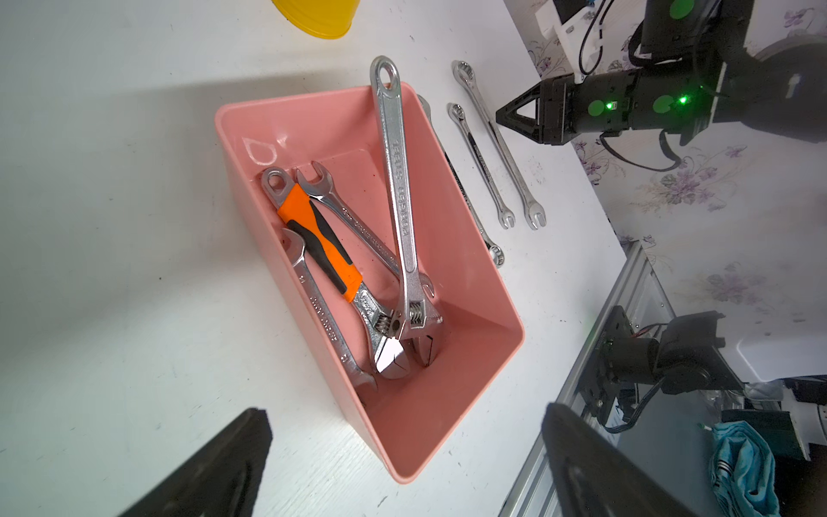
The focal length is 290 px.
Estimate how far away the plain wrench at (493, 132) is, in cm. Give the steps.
True size ~ 26.3 cm
Opposite edges: (458, 61), (540, 226)
Apparent size = sqrt((540 - 458)**2 + (226 - 61)**2) = 184 px
Distance = focal length * true size / apparent size = 290 * 26.3 / 184 = 41.5 cm
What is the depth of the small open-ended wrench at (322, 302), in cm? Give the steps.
True size ~ 13.8 cm
Opposite edges: (285, 229), (364, 384)
Apparent size = sqrt((364 - 285)**2 + (384 - 229)**2) = 174 px
Distance = focal length * true size / apparent size = 290 * 13.8 / 174 = 23.0 cm
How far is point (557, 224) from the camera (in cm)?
48.6
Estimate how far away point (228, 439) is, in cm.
7.7
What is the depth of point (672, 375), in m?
0.384
